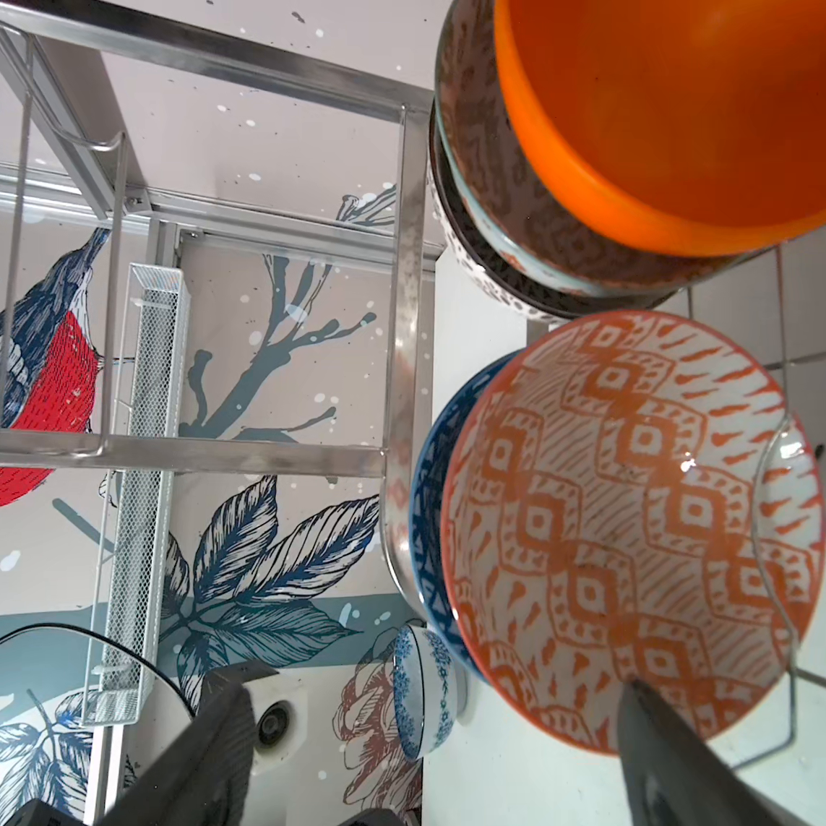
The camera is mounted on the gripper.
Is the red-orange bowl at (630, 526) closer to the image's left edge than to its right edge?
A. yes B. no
B
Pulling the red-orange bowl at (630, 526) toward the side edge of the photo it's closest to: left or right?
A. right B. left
A
